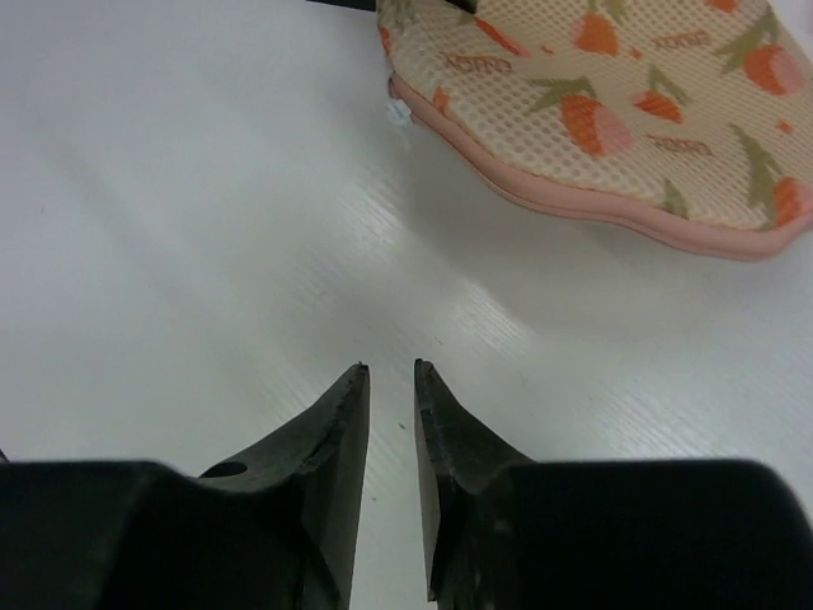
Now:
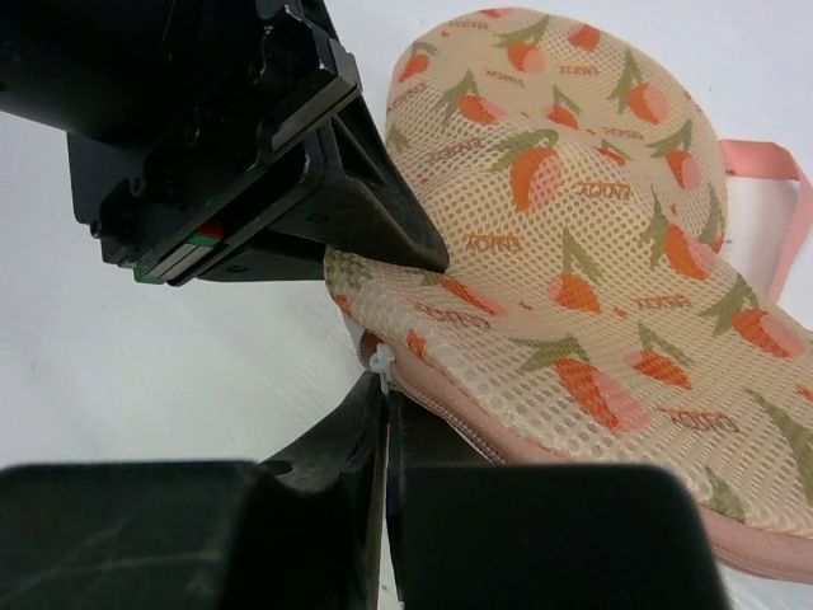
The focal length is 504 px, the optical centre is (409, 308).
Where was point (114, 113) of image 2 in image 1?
out of view
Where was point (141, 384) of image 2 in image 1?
[147, 230]
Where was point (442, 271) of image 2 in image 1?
moved
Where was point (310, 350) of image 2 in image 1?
[320, 194]
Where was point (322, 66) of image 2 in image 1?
moved
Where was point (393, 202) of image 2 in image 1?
out of view
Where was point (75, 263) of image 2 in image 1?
[67, 104]
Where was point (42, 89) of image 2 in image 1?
moved
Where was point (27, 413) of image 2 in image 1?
[36, 260]
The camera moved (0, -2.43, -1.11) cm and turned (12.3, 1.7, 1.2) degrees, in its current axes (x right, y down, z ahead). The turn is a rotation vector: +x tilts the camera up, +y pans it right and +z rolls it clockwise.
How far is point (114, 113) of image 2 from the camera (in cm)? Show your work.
In image 1: out of view, so can't triangulate
Depth by eye ≈ 10.0 cm
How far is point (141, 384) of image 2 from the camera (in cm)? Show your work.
In image 1: (147, 230)
Lens distortion: small
With the camera's turn undone = (147, 230) rotated by (-12.3, -1.7, -1.2) degrees = (130, 344)
Parallax in y = 344 − 384 = -40 px
Pixels from centre = 344 − 308 = 36 px
Depth = (focal length × move down − pixels from centre × move ahead) / parallax = (504 × (-2.43) − 36 × (-1.11)) / (-40) = (-1224.72 − (-39.96)) / (-40) = -1184.76 / (-40) = 29.6 cm
